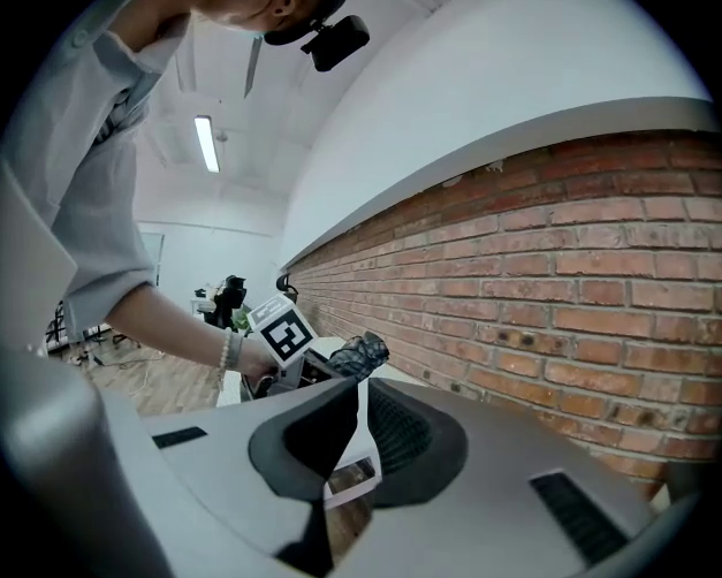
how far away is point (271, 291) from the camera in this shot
145.2 in
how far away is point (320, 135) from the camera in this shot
73.4 in
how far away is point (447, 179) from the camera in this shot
18.9 in
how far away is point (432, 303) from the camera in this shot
22.0 in
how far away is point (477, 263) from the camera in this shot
17.1 in
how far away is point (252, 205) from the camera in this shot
130.7 in
